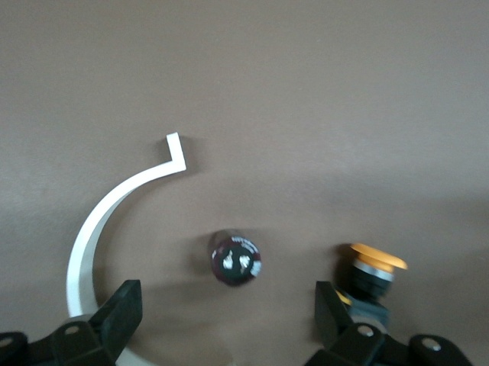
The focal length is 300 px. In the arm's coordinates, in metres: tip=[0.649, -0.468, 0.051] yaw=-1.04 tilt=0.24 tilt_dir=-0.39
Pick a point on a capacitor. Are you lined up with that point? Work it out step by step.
Capacitor: at (234, 259)
Spot straight below the gripper: (219, 274)
Gap right in the image ≈ 0.005 m
Gap up in the image ≈ 0.020 m
Image right, in the arm's axes = (cos(yaw), sin(yaw)) = (cos(-1.04), sin(-1.04)) = (0.506, -0.862)
Image up, in the arm's axes = (-sin(yaw), cos(yaw)) = (0.862, 0.506)
Move = gap right * image right + gap up * image up = 0.005 * (0.506, -0.862) + 0.020 * (0.862, 0.506) = (0.020, 0.006) m
New position = tip + move = (0.649, -0.468) + (0.020, 0.006) = (0.669, -0.462) m
Distance to move = sqrt(0.020^2 + 0.006^2) = 0.021 m
Lined up (within 0.02 m)? 0.021 >= 0.02, so no
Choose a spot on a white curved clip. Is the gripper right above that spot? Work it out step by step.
White curved clip: at (100, 221)
Spot straight below the gripper: (219, 274)
Gap right in the image ≈ -0.075 m
Gap up in the image ≈ 0.042 m
Image right, in the arm's axes = (cos(yaw), sin(yaw)) = (cos(-1.04), sin(-1.04)) = (0.506, -0.862)
Image up, in the arm's axes = (-sin(yaw), cos(yaw)) = (0.862, 0.506)
Move = gap right * image right + gap up * image up = -0.075 * (0.506, -0.862) + 0.042 * (0.862, 0.506) = (-0.002, 0.086) m
New position = tip + move = (0.649, -0.468) + (-0.002, 0.086) = (0.647, -0.382) m
Distance to move = sqrt((-0.002)^2 + 0.086^2) = 0.086 m
Lined up (within 0.02 m)? 0.086 >= 0.02, so no
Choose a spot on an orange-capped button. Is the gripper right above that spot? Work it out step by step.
Orange-capped button: at (372, 275)
Spot straight below the gripper: (219, 274)
Gap right in the image ≈ 0.110 m
Gap up in the image ≈ -0.003 m
Image right, in the arm's axes = (cos(yaw), sin(yaw)) = (cos(-1.04), sin(-1.04)) = (0.506, -0.862)
Image up, in the arm's axes = (-sin(yaw), cos(yaw)) = (0.862, 0.506)
Move = gap right * image right + gap up * image up = 0.110 * (0.506, -0.862) + (-0.003) * (0.862, 0.506) = (0.053, -0.096) m
New position = tip + move = (0.649, -0.468) + (0.053, -0.096) = (0.702, -0.564) m
Distance to move = sqrt(0.053^2 + (-0.096)^2) = 0.110 m
Lined up (within 0.02 m)? 0.110 >= 0.02, so no
